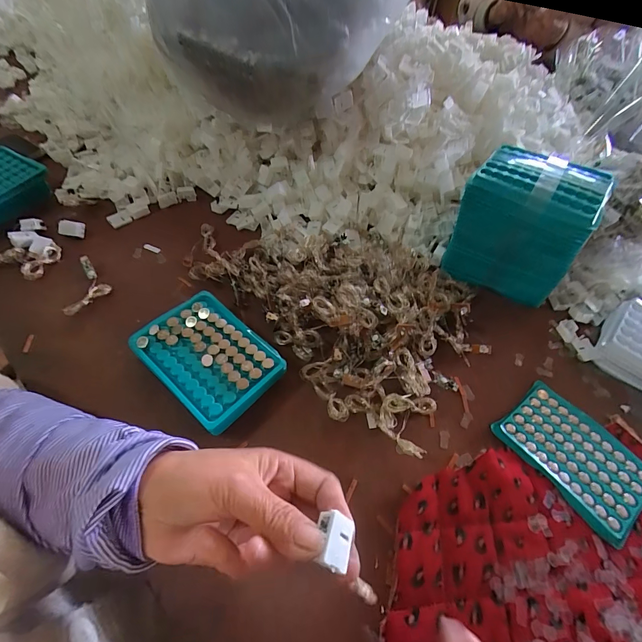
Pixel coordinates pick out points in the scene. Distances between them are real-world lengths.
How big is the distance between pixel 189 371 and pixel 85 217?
1.043 feet

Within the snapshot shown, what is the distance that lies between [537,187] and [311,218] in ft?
0.894

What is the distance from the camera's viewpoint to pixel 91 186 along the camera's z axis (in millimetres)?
517

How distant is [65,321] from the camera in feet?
1.295

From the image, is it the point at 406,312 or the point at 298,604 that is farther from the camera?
the point at 406,312

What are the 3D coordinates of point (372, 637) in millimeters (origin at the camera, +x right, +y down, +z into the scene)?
(37, 229, 254)

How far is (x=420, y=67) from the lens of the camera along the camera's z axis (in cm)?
53.6

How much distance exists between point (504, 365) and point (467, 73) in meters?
0.482

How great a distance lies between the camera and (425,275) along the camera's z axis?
403 mm

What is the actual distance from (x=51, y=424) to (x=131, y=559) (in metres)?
0.117

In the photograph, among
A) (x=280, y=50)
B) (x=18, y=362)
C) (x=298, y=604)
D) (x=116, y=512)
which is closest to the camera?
(x=116, y=512)

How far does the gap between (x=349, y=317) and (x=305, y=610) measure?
0.244 m

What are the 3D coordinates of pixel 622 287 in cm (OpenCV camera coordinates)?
(39.7, -4.5, 46.0)

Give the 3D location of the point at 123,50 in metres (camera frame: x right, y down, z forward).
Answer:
(-0.342, -0.468, 0.607)

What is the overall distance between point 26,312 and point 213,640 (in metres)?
0.385

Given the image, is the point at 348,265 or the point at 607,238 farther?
the point at 607,238

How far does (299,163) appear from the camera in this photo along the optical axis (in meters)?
0.541

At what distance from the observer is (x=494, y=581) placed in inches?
10.83

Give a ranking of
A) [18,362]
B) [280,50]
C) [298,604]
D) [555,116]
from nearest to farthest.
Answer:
[298,604] → [18,362] → [280,50] → [555,116]

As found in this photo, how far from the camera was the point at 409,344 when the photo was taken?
39.5cm

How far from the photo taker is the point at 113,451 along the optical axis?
0.726 feet

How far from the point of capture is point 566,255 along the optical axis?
1.277 feet

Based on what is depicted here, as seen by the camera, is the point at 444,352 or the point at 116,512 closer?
the point at 116,512
